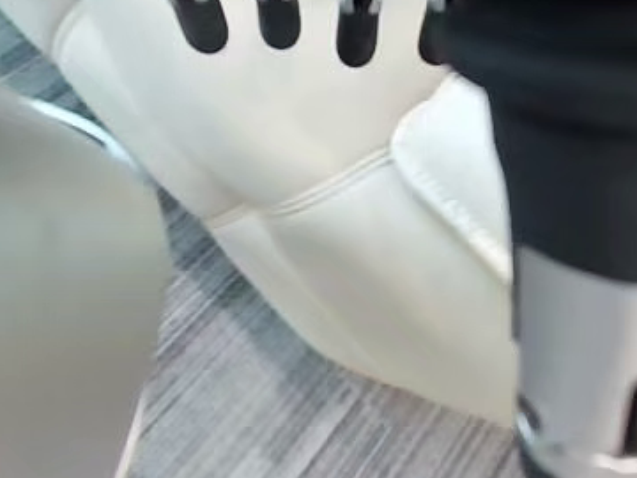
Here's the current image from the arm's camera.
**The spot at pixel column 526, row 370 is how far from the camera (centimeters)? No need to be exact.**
8 cm.

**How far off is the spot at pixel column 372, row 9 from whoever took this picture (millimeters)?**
About 161 mm from the camera.

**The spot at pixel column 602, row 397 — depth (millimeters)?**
68 mm from the camera.

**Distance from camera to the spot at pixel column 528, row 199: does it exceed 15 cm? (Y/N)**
N

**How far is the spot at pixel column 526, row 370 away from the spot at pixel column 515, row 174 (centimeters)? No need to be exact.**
approx 3 cm

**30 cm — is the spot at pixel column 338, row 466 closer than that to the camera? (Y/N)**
N

